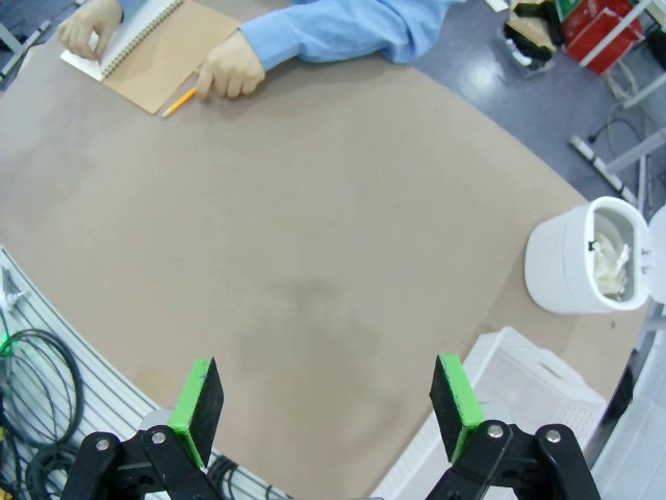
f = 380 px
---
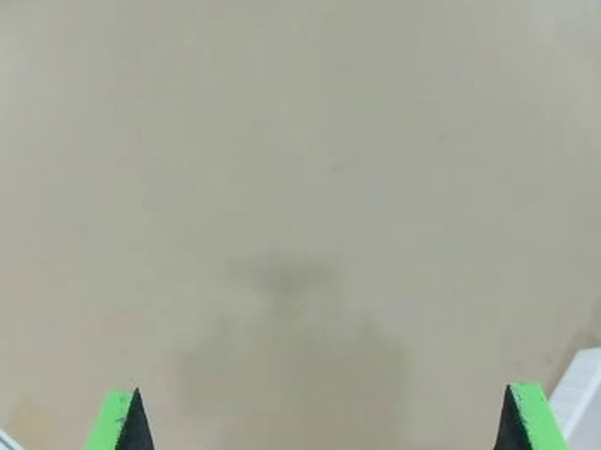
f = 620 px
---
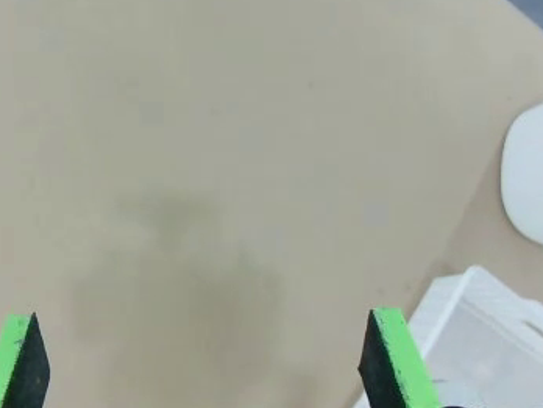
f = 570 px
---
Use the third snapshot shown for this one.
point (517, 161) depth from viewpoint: 47.4 centimetres
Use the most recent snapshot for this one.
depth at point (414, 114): 49.6 centimetres
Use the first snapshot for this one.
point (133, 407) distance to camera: 54.6 centimetres
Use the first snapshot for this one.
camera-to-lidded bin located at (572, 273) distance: 37.1 centimetres
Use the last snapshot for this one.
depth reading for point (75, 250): 44.0 centimetres
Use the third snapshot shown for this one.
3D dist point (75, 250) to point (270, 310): 16.6 centimetres
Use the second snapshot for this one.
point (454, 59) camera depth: 48.7 centimetres
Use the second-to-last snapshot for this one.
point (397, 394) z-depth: 44.8 centimetres
